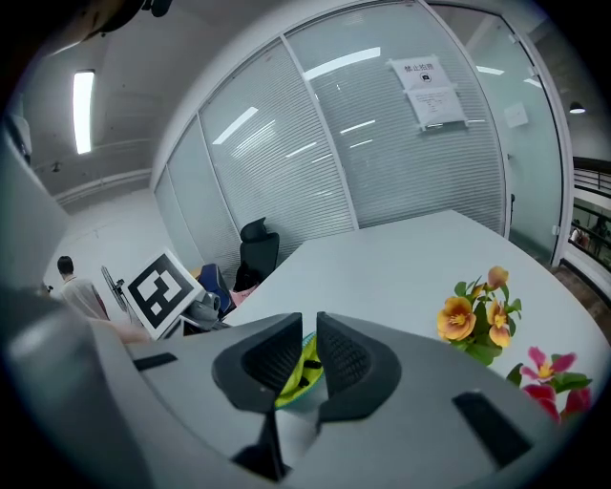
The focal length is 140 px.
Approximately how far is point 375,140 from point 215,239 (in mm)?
1857

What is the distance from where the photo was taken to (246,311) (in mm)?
473

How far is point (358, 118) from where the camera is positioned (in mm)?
673

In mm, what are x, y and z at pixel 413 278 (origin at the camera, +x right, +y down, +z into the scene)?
(290, 99, 344)

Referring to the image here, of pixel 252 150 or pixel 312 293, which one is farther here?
pixel 252 150

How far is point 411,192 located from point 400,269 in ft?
1.977

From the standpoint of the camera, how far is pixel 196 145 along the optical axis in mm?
1161

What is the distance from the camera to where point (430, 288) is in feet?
0.939

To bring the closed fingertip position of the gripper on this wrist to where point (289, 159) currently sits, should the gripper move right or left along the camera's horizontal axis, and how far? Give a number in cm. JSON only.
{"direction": "left", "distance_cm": 12.7}

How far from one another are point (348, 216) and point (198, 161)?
5.494 feet

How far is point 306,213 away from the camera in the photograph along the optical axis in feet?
3.339

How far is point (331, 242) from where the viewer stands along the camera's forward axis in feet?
2.829

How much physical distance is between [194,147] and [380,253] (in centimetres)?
201.5

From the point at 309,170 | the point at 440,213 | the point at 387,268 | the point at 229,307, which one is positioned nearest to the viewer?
the point at 387,268

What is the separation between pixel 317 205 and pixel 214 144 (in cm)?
118.4

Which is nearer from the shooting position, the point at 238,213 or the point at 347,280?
the point at 347,280

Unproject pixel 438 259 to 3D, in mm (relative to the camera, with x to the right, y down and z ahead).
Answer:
(404, 52, 361)

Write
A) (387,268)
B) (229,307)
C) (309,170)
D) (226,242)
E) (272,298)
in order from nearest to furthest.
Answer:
(387,268)
(272,298)
(309,170)
(229,307)
(226,242)

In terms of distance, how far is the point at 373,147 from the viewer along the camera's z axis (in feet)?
2.342

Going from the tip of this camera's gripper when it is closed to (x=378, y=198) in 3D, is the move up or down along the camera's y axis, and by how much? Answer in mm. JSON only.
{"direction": "up", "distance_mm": 327}

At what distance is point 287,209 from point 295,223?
0.122 metres

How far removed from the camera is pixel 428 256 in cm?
39.6

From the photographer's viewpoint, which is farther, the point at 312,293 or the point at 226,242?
the point at 226,242

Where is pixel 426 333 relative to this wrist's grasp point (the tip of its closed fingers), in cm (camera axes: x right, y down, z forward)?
(22.6, 11.7, 9.2)

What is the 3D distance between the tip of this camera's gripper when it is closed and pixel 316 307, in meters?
0.314

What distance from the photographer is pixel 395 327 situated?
9.61 inches

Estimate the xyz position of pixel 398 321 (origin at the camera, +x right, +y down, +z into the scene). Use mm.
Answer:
(187, 165, 253)
